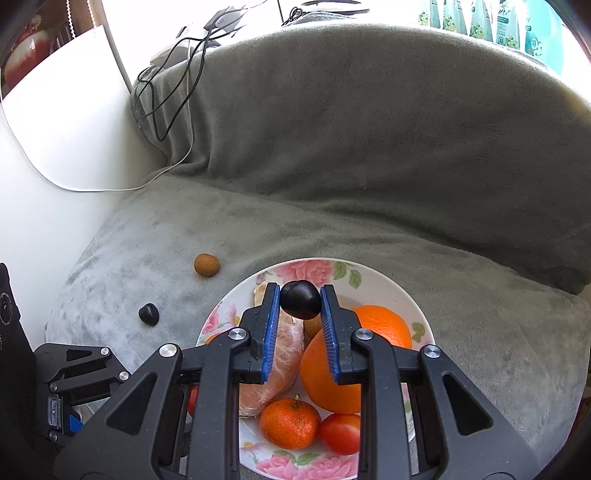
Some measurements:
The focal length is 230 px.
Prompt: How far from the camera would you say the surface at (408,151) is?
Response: approximately 17.4cm

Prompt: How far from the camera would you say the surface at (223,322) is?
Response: approximately 16.9cm

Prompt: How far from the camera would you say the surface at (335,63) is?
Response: approximately 14.6cm

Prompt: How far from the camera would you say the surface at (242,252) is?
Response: approximately 24.2cm

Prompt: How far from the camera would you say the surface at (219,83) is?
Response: approximately 21.2cm

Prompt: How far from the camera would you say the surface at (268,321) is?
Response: approximately 8.8cm

